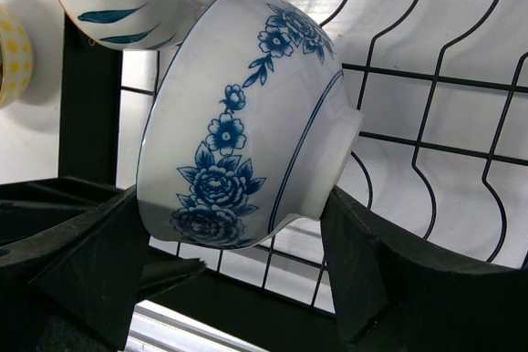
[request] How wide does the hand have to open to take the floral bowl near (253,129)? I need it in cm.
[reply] about 6.5 cm
